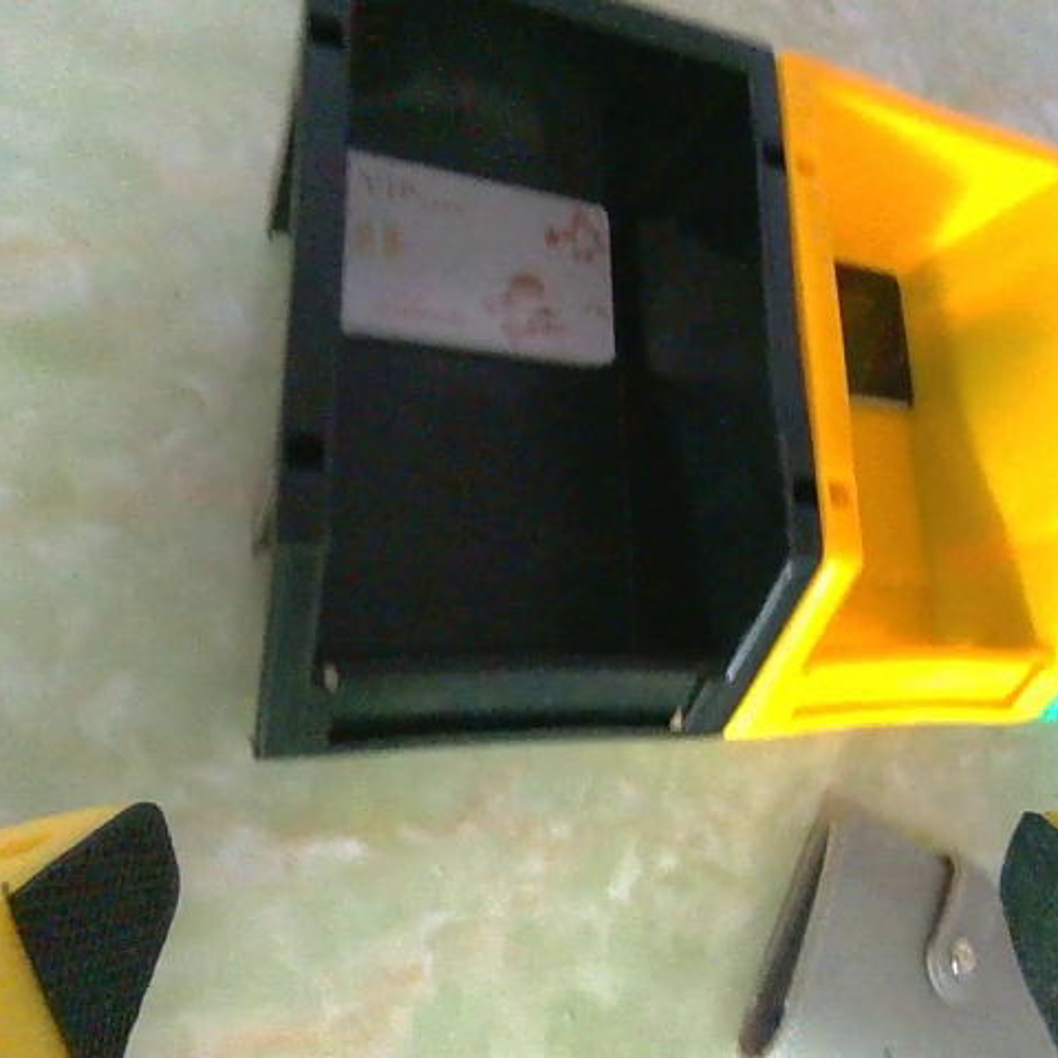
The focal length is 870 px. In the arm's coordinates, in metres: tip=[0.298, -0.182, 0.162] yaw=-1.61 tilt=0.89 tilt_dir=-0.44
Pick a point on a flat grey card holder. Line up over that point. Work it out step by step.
Flat grey card holder: at (878, 948)
Going straight down, the gripper lands at: (345, 785)
Offset right in the image ~ 0.154 m
Offset up in the image ~ -0.045 m
Image right, in the arm's axes = (cos(yaw), sin(yaw)) = (cos(-1.61), sin(-1.61)) = (-0.039, -0.999)
Image up, in the arm's axes = (-sin(yaw), cos(yaw)) = (0.999, -0.039)
Move = offset right * image right + offset up * image up = 0.154 * (-0.039, -0.999) + (-0.045) * (0.999, -0.039) = (-0.051, -0.152) m
Goal = tip + move = (0.298, -0.182) + (-0.051, -0.152) = (0.247, -0.334) m
Distance to move = sqrt((-0.051)**2 + (-0.152)**2) = 0.160 m
Lined up to begin with (within 0.02 m)? 0.160 >= 0.02, so no
